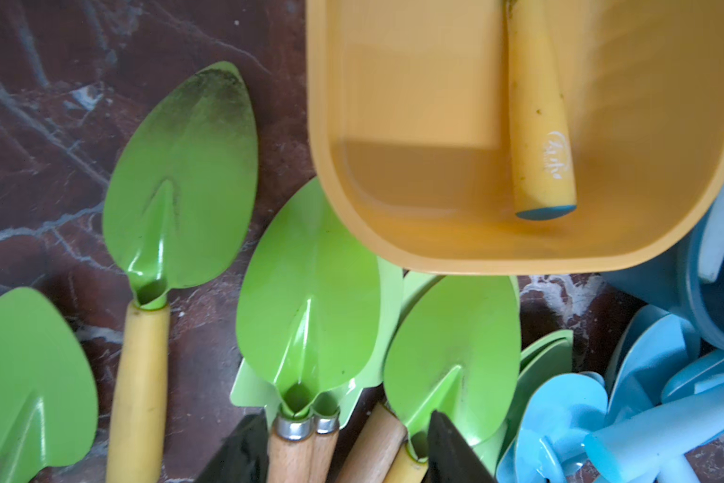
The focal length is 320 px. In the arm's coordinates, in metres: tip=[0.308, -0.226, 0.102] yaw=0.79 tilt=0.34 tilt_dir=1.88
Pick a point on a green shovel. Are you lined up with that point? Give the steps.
Green shovel: at (181, 191)
Where the gripper would land: (325, 339)
Offset right in the image ≈ -0.062 m
Offset up in the image ≈ 0.067 m
Image right, in the arm's axes = (cos(yaw), sin(yaw)) = (cos(0.79), sin(0.79)) = (0.704, 0.710)
Image up, in the arm's axes = (-sin(yaw), cos(yaw)) = (-0.710, 0.704)
Move = offset right × image right + offset up × image up = -0.062 × (0.704, 0.710) + 0.067 × (-0.710, 0.704) = (-0.091, 0.003) m
New position = tip + move = (0.308, -0.226) + (-0.091, 0.003) = (0.217, -0.223) m
Distance to move = √((-0.091)² + 0.003²) = 0.091 m
Lined up (within 0.02 m)? 0.091 ≥ 0.02, so no
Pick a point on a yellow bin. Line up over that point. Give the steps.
Yellow bin: at (657, 33)
Where the gripper would land: (325, 339)
Offset right in the image ≈ 0.152 m
Offset up in the image ≈ 0.131 m
Image right, in the arm's axes = (cos(yaw), sin(yaw)) = (cos(0.79), sin(0.79)) = (0.704, 0.710)
Image up, in the arm's axes = (-sin(yaw), cos(yaw)) = (-0.710, 0.704)
Move = offset right × image right + offset up × image up = 0.152 × (0.704, 0.710) + 0.131 × (-0.710, 0.704) = (0.014, 0.200) m
New position = tip + move = (0.308, -0.226) + (0.014, 0.200) = (0.322, -0.026) m
Distance to move = √(0.014² + 0.200²) = 0.200 m
Lined up already (within 0.02 m)? 0.200 ≥ 0.02, so no
